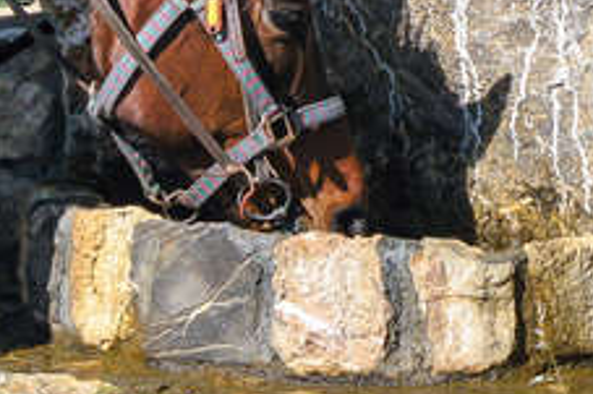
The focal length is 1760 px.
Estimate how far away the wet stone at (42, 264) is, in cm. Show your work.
Opposite edges: (86, 193), (37, 323)
Real size ≈ 34.1 cm
Size in the image = √((86 − 37)² + (323 − 193)²) = 139 px
Distance = focal length × real size / size in the image = 1760 × 34.1 / 139 = 431.8 cm
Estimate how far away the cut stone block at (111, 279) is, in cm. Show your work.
Opposite edges: (109, 207), (107, 349)
Real size ≈ 33.2 cm
Size in the image = √((109 − 107)² + (349 − 207)²) = 142 px
Distance = focal length × real size / size in the image = 1760 × 33.2 / 142 = 411.5 cm
